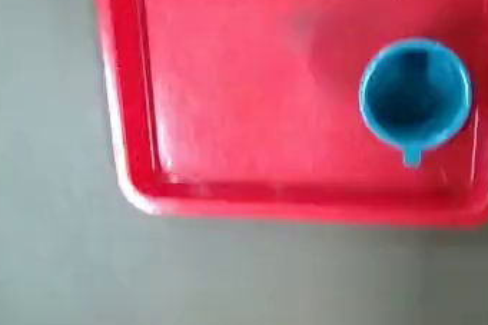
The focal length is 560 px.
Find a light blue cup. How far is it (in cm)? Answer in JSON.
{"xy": [414, 96], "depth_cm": 44.5}
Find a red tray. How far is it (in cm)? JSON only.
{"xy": [246, 45], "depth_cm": 46.5}
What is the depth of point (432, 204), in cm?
45.1
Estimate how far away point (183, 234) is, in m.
0.53
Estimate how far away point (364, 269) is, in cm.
50.4
